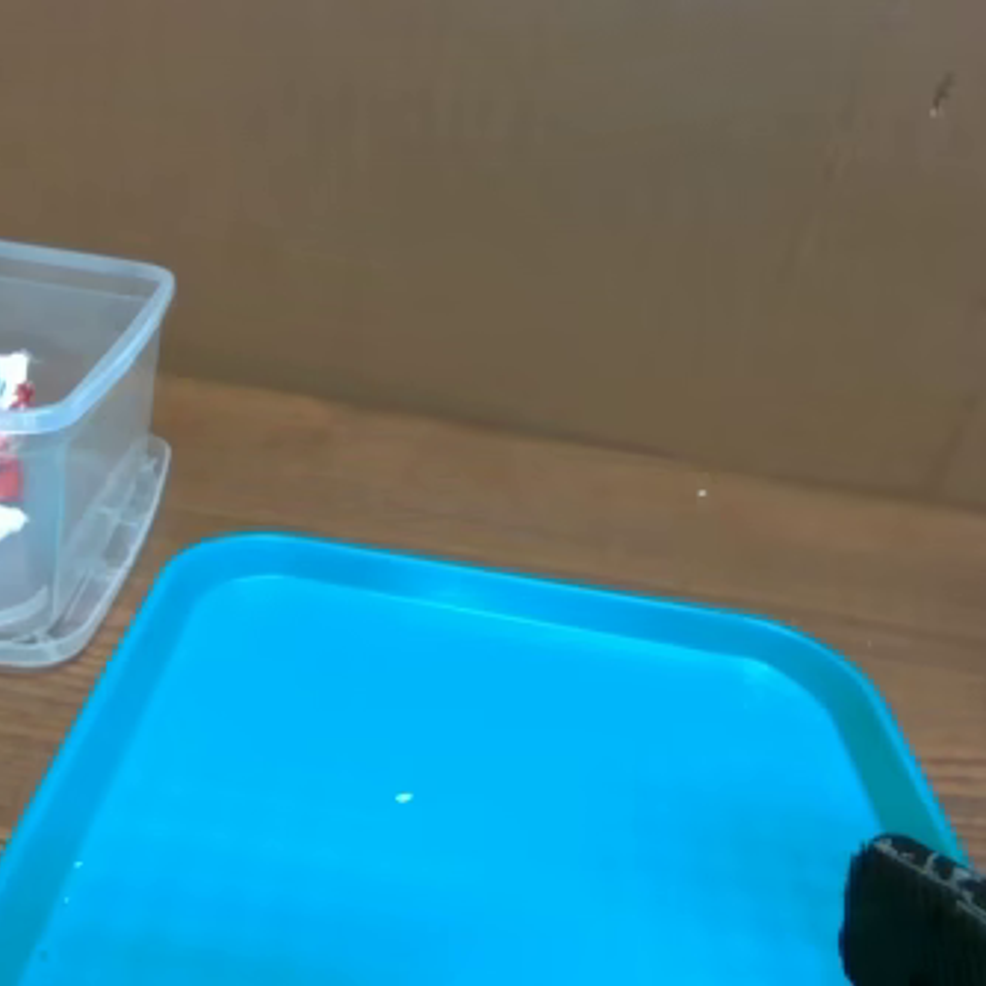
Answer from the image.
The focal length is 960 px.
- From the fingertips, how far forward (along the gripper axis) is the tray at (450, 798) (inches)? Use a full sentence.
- The remaining forward travel before the fingers are even with the tray is 7.3in.
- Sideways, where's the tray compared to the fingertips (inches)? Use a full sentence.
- With respect to the gripper tips, the lateral displacement of the tray is 0.8in to the right.
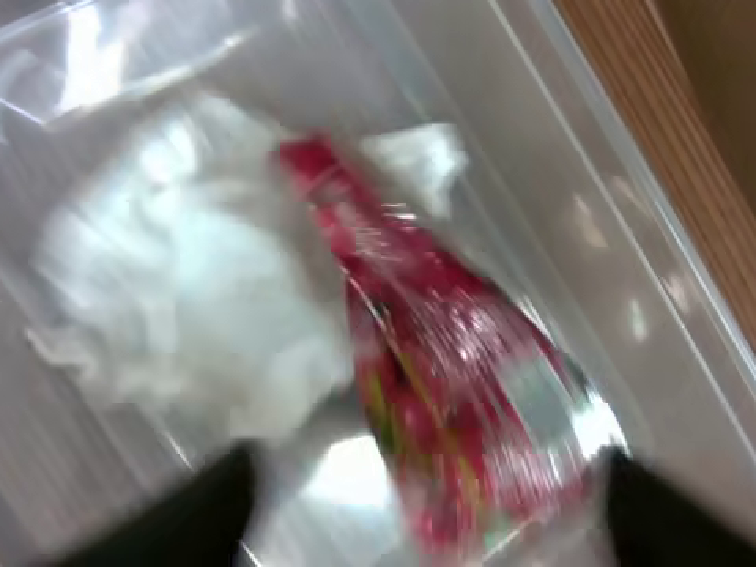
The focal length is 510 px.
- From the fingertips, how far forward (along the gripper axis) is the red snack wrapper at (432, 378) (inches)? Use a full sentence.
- The remaining forward travel before the fingers are even with the red snack wrapper at (432, 378) is 2.9in.
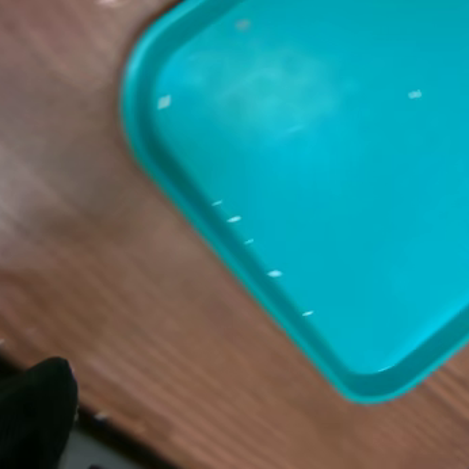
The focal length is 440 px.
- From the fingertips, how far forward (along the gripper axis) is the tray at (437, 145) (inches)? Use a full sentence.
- The remaining forward travel before the fingers are even with the tray at (437, 145) is 8.0in.
